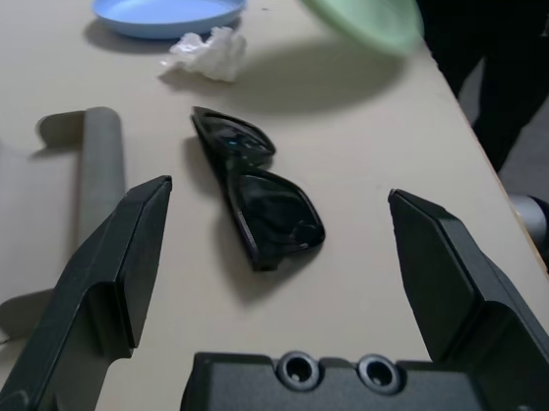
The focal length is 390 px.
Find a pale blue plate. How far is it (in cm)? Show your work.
Pixel: (170, 8)
Endpoints: (96, 14), (245, 3)
Apparent size = sqrt((245 - 96)^2 + (14 - 3)^2) = 149 px
Real size ≈ 18.3 cm
Distance from the camera = focal length * real size / apparent size = 390 * 18.3 / 149 = 47.9 cm
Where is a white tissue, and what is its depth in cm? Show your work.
Pixel: (216, 57)
Endpoints: (178, 42), (242, 59)
Apparent size = sqrt((242 - 178)^2 + (59 - 42)^2) = 66 px
Real size ≈ 6.3 cm
Distance from the camera = focal length * real size / apparent size = 390 * 6.3 / 66 = 37.2 cm
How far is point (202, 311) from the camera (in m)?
0.190
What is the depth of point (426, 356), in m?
0.174
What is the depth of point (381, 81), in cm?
36.6
